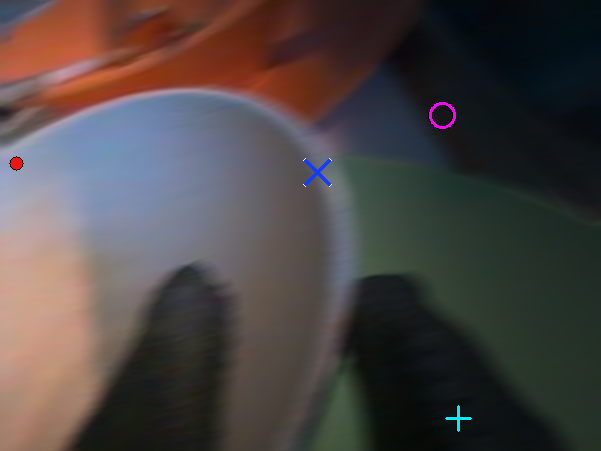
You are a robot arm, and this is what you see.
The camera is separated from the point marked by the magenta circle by 0.25 m.
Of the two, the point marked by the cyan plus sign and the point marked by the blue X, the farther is the point marked by the blue X.
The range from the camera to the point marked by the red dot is 0.17 m.
